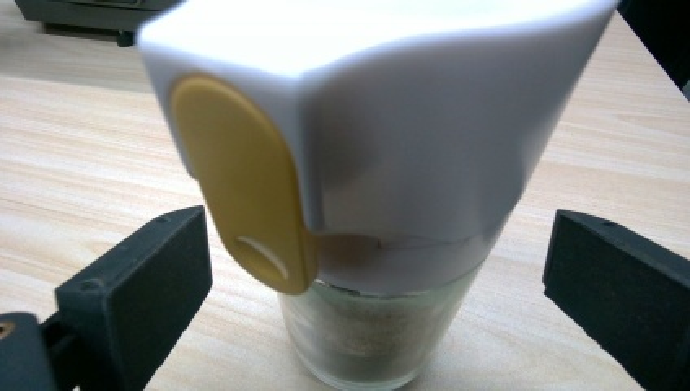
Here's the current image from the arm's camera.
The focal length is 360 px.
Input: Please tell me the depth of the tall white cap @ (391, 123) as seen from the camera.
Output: Approx. 3.8 centimeters
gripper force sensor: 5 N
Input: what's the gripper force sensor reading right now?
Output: the gripper force sensor reads 5 N.
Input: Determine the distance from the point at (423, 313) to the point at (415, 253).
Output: Approx. 3.0 centimeters
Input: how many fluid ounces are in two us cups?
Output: two us cups is 16 us fluid ounces.
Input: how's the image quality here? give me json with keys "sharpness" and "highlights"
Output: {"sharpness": "somewhat soft", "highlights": "blown out in places"}
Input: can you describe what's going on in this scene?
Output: a clear container with a big white top and a yellow tab on its side is on a light wood-grain surface. two black gripper fingers are on either side of it, and there's a dark object in the background at the top left.
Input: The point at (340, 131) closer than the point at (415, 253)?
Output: Yes
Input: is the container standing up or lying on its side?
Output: standing upright
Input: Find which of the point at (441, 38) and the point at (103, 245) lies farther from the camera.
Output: The point at (103, 245)
